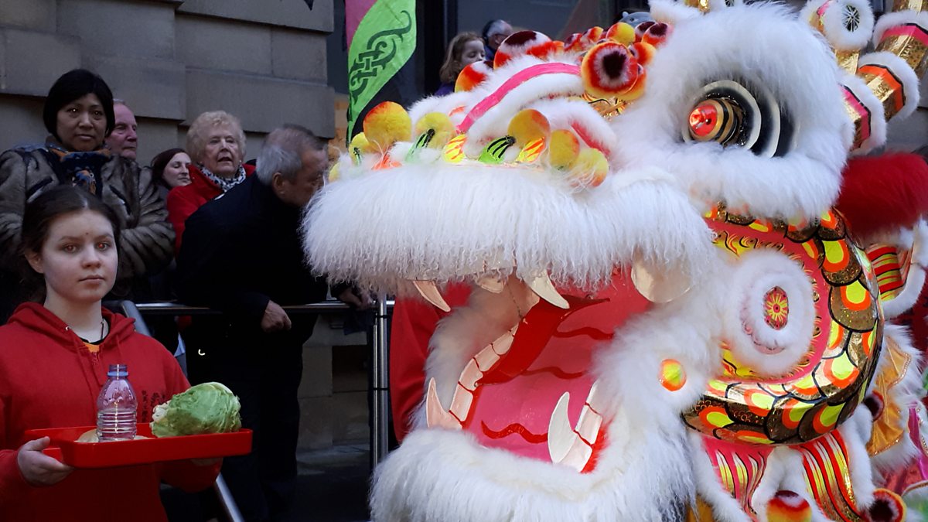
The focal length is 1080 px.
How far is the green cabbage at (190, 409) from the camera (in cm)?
240.8
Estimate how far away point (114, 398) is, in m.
2.408
